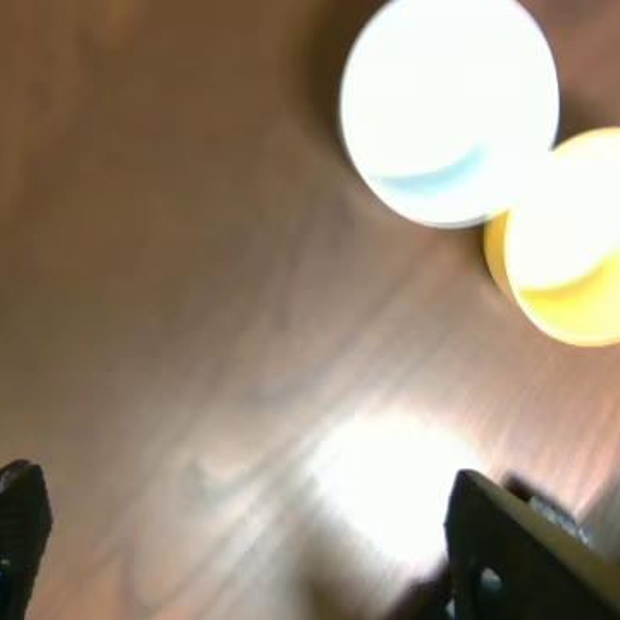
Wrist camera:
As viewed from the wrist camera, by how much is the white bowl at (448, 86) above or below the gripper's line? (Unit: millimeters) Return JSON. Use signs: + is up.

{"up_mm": 54}

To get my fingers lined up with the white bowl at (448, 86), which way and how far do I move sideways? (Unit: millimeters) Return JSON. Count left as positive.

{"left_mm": -121}

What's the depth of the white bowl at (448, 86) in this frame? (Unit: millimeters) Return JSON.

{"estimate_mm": 328}

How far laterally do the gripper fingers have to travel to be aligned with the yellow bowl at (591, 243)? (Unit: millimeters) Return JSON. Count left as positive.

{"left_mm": -228}

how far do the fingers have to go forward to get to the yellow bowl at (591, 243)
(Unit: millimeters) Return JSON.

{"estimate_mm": 277}

